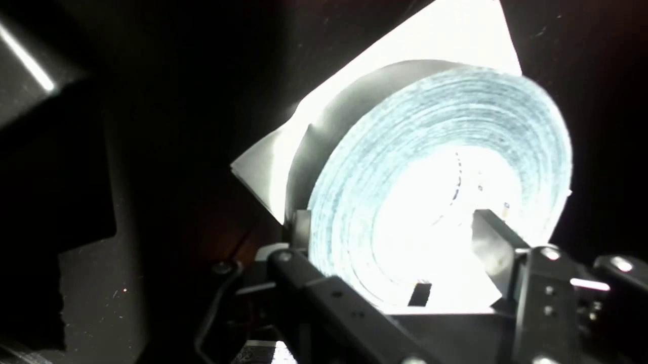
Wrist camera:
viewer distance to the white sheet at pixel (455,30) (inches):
8.3
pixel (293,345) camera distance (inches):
4.4
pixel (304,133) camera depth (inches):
7.8
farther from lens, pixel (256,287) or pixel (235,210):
pixel (235,210)
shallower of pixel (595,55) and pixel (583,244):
pixel (595,55)
